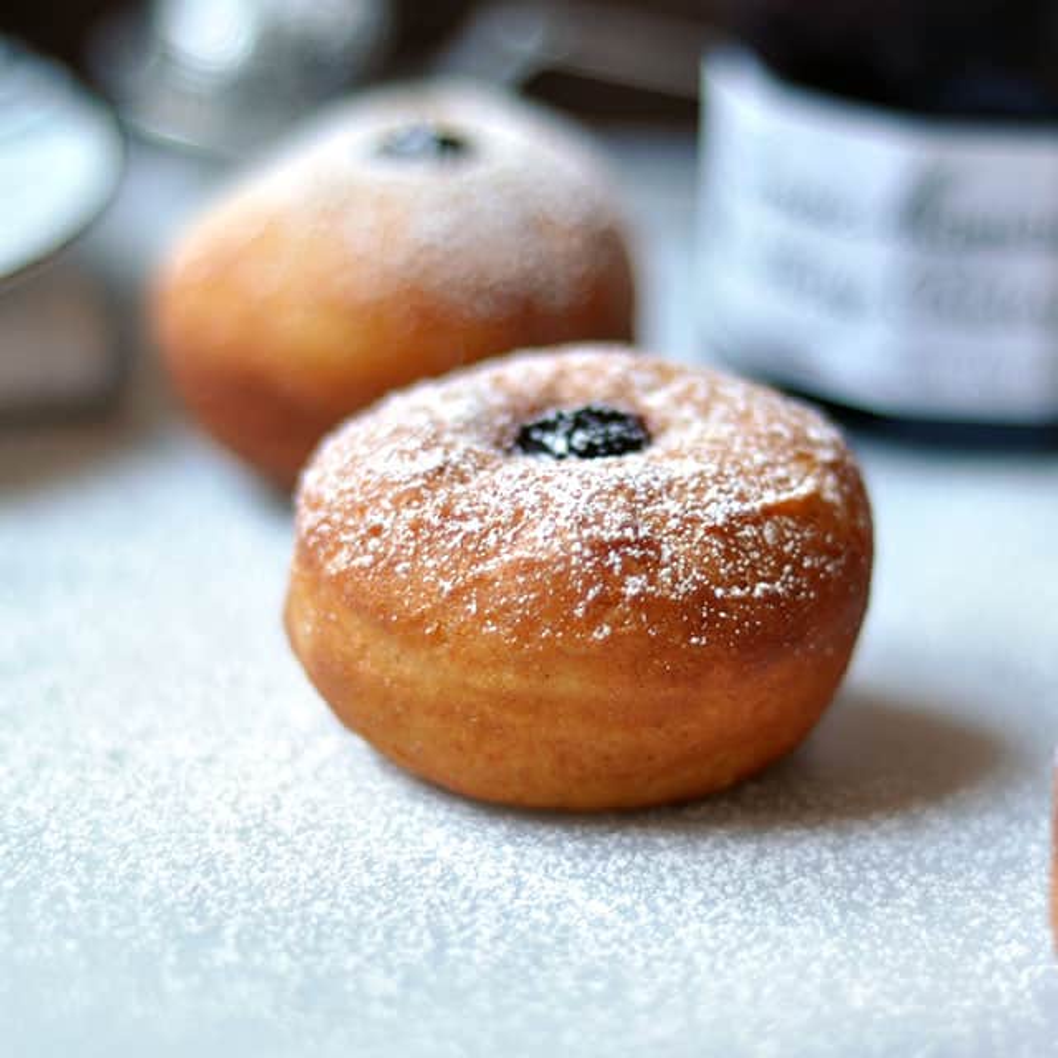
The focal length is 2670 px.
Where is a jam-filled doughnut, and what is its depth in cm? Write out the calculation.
Pixel: (579, 579)
Endpoints: (291, 584), (867, 569)
Size in the image = √((867 − 291)² + (584 − 569)²) = 576 px
Actual size ≈ 7.9 cm
Distance from the camera = focal length × actual size / size in the image = 2670 × 7.9 / 576 = 36.6 cm
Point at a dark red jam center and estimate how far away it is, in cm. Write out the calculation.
Pixel: (582, 433)
Endpoints: (514, 438), (645, 430)
Size in the image = √((645 − 514)² + (438 − 430)²) = 131 px
Actual size ≈ 1.9 cm
Distance from the camera = focal length × actual size / size in the image = 2670 × 1.9 / 131 = 38.7 cm
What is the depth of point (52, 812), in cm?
36.9
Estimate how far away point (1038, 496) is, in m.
0.478
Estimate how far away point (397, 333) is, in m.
0.444
